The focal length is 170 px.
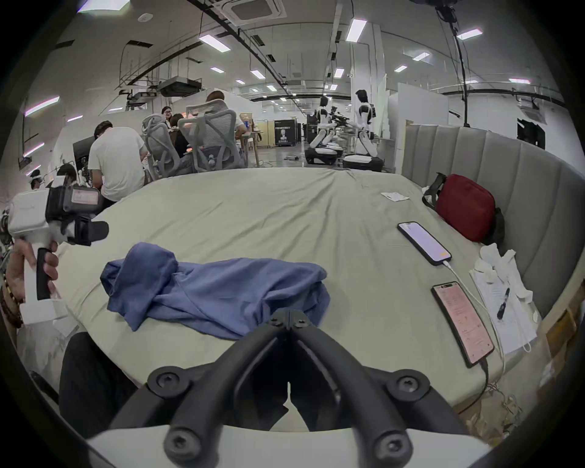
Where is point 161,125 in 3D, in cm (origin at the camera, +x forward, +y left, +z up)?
(116.9, 130.2, 107.8)

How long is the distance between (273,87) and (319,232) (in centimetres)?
792.6

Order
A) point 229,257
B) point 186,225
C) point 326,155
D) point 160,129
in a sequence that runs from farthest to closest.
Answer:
point 326,155
point 160,129
point 186,225
point 229,257

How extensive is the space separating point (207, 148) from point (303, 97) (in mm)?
6394

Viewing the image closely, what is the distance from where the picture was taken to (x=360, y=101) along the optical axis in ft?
7.170

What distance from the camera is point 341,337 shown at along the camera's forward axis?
7.56 inches

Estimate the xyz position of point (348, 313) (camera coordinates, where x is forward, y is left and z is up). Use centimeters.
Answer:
(22.2, -8.0, -11.3)

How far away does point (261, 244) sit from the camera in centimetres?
36.2

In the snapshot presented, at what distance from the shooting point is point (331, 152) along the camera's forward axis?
339.8 cm

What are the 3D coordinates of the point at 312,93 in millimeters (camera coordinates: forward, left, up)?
(5476, -796, 5683)

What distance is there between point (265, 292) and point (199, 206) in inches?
19.25

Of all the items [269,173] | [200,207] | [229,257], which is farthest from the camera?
[269,173]

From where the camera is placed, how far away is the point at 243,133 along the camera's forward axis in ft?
4.892

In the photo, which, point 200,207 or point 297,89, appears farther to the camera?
point 297,89

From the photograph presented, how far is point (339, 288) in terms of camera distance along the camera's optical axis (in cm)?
26.3

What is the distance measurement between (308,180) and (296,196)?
207mm

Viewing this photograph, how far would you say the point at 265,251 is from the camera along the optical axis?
13.54 inches

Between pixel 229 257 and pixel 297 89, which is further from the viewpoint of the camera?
pixel 297 89

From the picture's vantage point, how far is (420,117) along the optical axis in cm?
191.0

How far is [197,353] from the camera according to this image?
0.537 ft

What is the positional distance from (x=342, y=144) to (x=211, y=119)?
11.584 feet

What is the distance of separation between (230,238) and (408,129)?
1.121 meters

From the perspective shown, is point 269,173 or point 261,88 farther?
point 261,88
